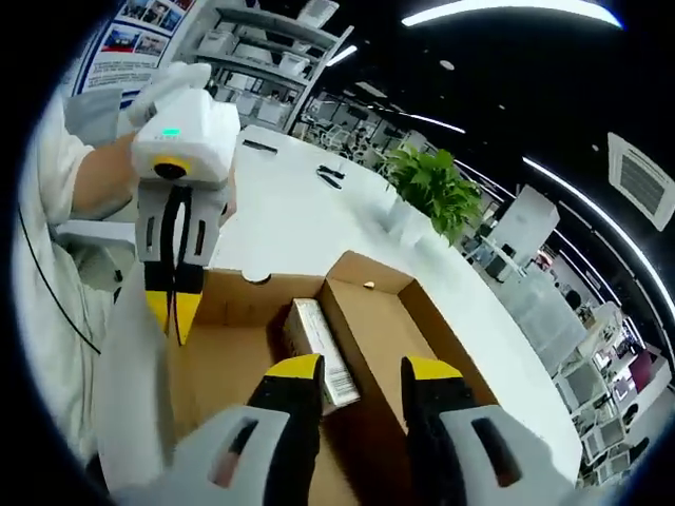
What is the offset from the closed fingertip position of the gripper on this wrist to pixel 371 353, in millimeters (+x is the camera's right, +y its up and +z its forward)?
(3, -33, 62)

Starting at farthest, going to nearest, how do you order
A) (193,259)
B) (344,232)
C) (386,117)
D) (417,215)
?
(386,117) > (417,215) > (344,232) > (193,259)

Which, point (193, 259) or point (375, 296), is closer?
point (193, 259)

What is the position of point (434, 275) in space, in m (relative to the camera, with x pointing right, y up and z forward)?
(0.243, -0.057, 0.659)

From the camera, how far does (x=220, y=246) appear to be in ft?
1.004

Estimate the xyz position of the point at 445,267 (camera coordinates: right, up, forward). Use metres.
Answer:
(0.336, -0.037, 0.784)

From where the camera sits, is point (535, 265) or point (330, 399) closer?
point (330, 399)

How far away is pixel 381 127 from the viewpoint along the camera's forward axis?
5.300m

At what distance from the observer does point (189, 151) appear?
8.8cm

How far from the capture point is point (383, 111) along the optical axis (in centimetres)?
503.6

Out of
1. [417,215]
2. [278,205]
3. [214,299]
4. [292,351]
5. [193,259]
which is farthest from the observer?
[417,215]

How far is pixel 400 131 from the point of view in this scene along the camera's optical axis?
530.0 centimetres

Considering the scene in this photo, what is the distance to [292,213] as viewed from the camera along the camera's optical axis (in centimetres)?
50.9

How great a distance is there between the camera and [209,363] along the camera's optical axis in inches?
6.73

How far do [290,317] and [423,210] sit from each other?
21.34 inches

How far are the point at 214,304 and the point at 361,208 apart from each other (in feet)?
2.208

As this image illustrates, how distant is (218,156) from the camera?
0.106 m

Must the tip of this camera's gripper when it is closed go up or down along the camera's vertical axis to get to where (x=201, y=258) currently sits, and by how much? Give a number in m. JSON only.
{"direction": "up", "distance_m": 0.054}

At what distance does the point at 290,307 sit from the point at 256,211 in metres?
0.289

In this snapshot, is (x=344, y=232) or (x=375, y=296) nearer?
(x=375, y=296)

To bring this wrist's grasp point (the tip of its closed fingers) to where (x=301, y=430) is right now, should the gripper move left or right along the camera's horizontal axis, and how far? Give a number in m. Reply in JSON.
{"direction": "left", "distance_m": 0.028}

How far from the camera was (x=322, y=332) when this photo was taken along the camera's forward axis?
20.6 centimetres

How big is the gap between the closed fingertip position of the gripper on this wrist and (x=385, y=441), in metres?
0.106

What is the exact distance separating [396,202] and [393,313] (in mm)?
510

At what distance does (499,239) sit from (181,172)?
19.751ft

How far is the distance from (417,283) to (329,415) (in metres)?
0.225

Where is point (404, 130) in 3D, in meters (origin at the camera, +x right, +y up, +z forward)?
(1.325, 3.467, 5.239)
